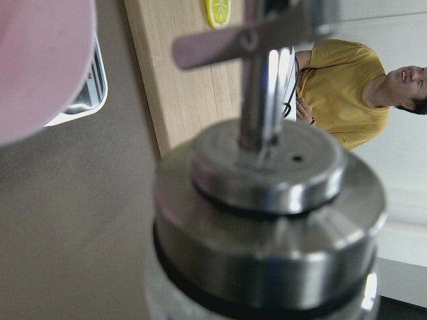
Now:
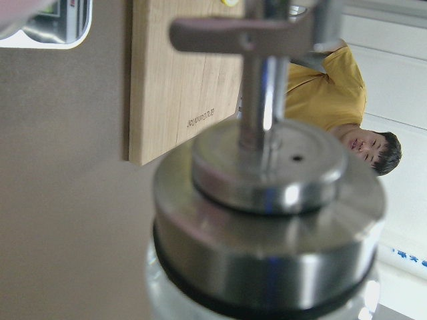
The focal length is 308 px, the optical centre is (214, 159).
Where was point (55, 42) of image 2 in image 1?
[84, 110]
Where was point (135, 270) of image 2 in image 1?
hidden
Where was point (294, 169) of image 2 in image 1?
moved
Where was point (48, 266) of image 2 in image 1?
[124, 300]
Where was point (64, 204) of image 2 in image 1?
[124, 242]
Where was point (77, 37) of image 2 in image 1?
[99, 101]
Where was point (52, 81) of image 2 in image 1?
[89, 142]
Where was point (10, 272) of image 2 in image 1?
[94, 310]
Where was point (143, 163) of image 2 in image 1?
hidden
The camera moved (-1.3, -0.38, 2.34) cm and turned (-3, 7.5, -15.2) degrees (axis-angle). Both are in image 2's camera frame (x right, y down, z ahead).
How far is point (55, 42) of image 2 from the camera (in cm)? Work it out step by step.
Same point in image 1: (84, 110)
Lens distortion: small
Corrected for the turn = (84, 110) rotated by (3, -7.5, 15.2) degrees = (53, 49)
Parallax in y = 49 - 42 = 7 px, too small to triangulate
Depth by eye ≈ 18.0 cm
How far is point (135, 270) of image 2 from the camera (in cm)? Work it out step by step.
Same point in image 1: hidden, so can't triangulate
Depth by eye ≈ 41.9 cm
